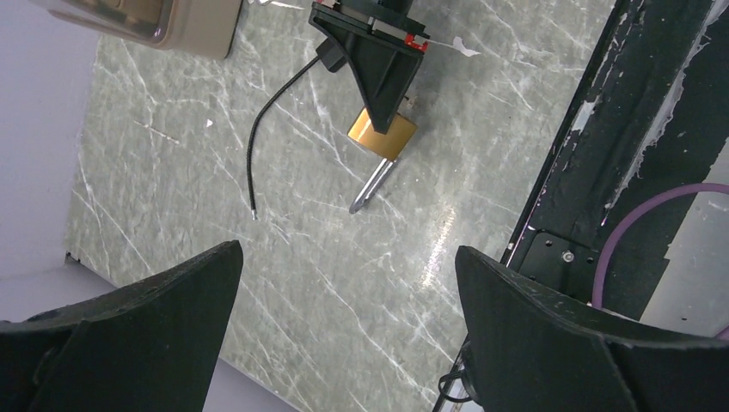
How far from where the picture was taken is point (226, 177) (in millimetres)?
530

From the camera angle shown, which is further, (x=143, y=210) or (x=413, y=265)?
(x=143, y=210)

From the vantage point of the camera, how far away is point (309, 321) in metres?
0.50

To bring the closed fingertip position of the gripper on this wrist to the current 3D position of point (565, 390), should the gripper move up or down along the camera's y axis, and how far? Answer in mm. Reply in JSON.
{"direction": "down", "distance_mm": 17}

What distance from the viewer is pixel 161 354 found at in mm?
91

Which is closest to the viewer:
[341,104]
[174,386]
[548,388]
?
[548,388]

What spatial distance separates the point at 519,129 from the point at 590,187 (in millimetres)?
89

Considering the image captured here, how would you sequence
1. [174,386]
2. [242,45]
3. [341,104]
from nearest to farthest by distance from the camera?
[174,386]
[341,104]
[242,45]

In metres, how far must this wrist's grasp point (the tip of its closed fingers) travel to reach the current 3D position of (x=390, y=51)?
0.23

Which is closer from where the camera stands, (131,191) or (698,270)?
(698,270)

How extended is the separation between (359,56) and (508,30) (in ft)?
0.56

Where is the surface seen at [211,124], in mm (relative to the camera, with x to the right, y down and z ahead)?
(-218, -121, 532)

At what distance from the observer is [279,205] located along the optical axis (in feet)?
1.64

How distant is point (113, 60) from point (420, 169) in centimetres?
54.0

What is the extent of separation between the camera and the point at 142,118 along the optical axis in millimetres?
584

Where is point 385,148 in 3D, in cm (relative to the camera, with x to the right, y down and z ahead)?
(2.2, -6.1, 38.1)

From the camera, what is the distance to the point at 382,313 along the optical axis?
457 mm

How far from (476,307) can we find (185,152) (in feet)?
1.78

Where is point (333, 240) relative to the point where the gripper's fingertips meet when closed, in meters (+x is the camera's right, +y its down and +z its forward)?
(-0.032, 0.024, 0.324)

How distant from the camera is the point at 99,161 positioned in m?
0.63

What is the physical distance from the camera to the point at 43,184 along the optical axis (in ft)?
2.05

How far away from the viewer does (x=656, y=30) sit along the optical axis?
1.092ft

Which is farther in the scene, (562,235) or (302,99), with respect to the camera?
(302,99)

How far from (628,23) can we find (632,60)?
0.112 ft

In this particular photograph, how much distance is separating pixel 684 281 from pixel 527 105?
21.9cm

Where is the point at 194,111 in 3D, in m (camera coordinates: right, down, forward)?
(-0.248, -0.143, 0.542)

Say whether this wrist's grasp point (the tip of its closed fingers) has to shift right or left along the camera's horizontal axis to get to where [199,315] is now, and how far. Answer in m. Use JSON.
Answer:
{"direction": "left", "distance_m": 0.043}
